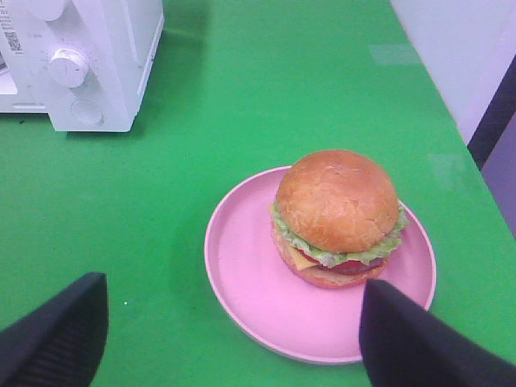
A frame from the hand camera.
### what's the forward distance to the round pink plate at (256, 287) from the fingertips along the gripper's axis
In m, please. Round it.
0.23 m

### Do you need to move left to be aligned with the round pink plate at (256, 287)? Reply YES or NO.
NO

